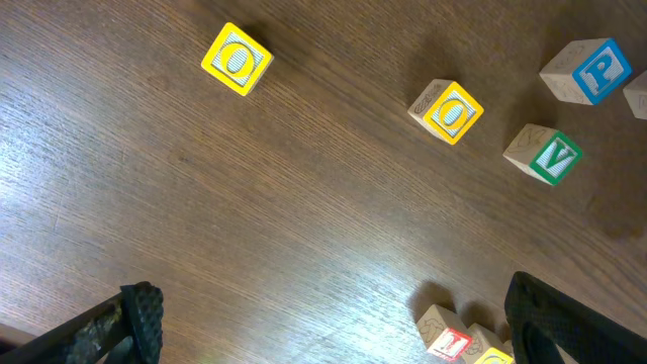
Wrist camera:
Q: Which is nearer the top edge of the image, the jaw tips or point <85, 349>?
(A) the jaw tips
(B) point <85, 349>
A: (A)
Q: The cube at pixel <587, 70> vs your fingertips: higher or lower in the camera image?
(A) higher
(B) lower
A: (A)
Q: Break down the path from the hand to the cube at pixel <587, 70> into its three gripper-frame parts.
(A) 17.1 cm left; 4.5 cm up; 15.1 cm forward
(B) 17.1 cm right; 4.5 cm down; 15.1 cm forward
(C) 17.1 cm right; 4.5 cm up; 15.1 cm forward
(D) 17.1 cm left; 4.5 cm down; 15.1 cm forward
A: (C)
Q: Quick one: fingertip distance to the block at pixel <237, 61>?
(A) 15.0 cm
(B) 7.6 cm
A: (A)
